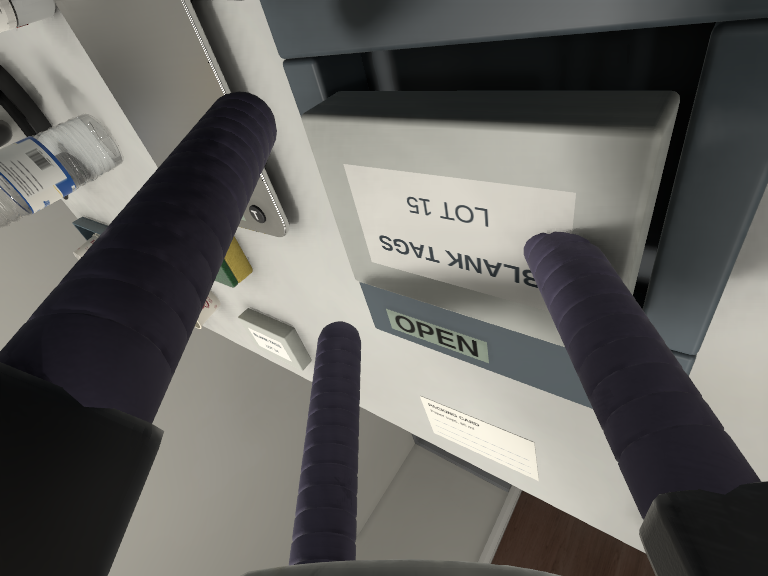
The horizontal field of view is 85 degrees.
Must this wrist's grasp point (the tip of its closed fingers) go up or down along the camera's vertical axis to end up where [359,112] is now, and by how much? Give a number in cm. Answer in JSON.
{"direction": "up", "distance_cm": 3.0}

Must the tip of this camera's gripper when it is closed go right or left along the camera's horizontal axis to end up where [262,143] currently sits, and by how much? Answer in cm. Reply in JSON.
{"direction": "left", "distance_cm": 2.5}

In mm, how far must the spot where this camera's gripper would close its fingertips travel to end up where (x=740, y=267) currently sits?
168

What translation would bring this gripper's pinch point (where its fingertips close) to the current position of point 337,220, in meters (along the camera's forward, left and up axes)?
(0.015, 0.014, 0.005)

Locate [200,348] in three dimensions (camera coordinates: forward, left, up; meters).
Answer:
(1.308, 0.570, -0.188)

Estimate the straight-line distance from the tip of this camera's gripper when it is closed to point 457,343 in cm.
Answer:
8.3

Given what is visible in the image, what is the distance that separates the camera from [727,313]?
20.4cm

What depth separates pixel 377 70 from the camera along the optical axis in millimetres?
156

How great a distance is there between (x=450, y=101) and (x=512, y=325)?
0.232 ft

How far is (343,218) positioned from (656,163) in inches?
3.81

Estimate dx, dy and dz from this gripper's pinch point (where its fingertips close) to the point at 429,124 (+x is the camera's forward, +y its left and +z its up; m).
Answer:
(-0.034, -0.014, 0.021)

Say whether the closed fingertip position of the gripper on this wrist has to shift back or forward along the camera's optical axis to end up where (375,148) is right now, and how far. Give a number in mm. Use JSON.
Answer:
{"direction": "back", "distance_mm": 18}

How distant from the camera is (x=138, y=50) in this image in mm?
309

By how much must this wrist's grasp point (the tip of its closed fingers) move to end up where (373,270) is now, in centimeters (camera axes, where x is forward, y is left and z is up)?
(2.3, 0.1, -1.3)

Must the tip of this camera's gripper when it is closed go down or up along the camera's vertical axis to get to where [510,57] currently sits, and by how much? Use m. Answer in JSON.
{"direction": "up", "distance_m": 0.049}

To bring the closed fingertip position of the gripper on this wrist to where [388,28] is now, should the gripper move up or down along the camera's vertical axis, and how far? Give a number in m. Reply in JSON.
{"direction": "up", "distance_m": 0.051}

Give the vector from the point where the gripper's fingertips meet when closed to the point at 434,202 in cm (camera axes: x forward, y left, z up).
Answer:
(-1.8, -1.7, 0.4)

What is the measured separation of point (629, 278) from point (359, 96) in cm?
9.3

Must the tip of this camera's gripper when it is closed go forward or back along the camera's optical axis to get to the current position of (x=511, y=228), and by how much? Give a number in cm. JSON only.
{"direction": "back", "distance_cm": 2.8}

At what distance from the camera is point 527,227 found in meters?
0.108
